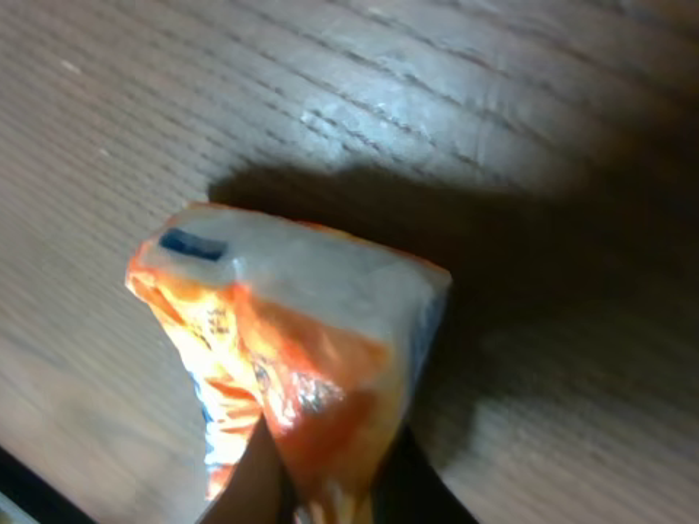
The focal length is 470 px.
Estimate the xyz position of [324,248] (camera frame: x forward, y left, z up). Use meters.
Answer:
(0.075, 0.004, 0.002)

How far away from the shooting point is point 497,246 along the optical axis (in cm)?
7.3

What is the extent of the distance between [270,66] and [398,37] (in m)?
0.021

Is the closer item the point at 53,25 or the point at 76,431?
the point at 53,25

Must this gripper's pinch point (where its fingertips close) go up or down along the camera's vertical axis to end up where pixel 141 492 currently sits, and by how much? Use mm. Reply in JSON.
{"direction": "down", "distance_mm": 76}

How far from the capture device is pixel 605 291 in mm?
70

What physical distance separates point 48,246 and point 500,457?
0.428 ft

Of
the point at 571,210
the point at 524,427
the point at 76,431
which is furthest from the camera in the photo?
the point at 76,431

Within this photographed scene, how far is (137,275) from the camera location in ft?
0.267

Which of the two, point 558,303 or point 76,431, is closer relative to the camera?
point 558,303

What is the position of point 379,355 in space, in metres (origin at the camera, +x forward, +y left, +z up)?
(0.065, -0.004, -0.013)

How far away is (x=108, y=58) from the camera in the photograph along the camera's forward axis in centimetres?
8.4

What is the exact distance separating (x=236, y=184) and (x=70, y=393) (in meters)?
0.156

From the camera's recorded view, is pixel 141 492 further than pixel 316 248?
Yes

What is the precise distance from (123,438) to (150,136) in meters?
0.152

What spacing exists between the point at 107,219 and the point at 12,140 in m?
0.031

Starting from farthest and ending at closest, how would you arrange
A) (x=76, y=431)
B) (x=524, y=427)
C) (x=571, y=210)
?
(x=76, y=431) → (x=524, y=427) → (x=571, y=210)

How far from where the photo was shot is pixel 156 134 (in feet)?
0.293

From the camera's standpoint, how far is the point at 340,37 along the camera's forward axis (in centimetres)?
6.5

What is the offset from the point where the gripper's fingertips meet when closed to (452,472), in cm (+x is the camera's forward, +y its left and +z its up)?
(1.3, -3.0, -1.3)

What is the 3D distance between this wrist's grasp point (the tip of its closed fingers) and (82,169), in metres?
0.079

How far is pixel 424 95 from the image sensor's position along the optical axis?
6.5 centimetres

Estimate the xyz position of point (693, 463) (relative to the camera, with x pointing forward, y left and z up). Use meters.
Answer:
(0.079, -0.055, -0.032)

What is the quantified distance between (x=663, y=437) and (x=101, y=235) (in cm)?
12.5

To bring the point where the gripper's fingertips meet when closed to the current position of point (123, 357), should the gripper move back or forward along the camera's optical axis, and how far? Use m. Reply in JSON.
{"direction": "forward", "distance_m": 0.054}

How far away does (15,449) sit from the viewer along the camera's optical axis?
0.296 meters

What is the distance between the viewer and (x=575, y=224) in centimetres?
6.6
